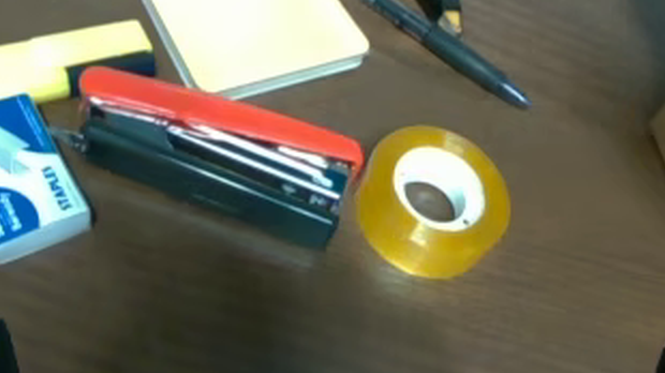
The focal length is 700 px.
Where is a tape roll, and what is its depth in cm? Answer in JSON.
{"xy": [427, 166], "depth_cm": 26.5}
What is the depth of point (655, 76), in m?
0.367
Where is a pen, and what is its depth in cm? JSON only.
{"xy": [442, 43], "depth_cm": 32.4}
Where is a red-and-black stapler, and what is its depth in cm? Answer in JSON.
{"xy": [247, 161], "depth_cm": 24.3}
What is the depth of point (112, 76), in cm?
24.4
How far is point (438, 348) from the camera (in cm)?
23.5
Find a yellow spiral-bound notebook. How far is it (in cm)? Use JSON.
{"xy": [256, 26], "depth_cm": 29.4}
